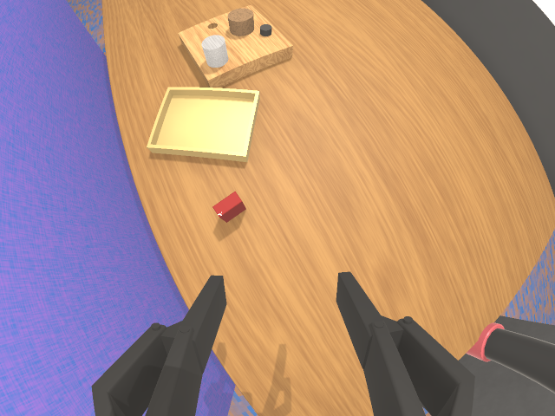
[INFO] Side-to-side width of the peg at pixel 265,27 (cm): 2.4 cm
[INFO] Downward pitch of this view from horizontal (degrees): 80°
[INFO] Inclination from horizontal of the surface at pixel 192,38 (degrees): 0°
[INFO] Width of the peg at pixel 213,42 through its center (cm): 4.2 cm
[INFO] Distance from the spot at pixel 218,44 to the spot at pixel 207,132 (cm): 15.9 cm
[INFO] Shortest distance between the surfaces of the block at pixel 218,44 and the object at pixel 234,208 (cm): 22.4 cm
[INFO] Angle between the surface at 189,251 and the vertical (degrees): 90°
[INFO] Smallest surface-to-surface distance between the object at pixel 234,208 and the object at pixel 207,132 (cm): 6.5 cm
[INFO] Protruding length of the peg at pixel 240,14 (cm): 4.0 cm
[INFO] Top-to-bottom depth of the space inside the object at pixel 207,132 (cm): 2.0 cm
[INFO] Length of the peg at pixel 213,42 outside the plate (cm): 4.9 cm
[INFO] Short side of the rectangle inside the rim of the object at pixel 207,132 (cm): 11.7 cm
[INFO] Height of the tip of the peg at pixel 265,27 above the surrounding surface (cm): 1.7 cm
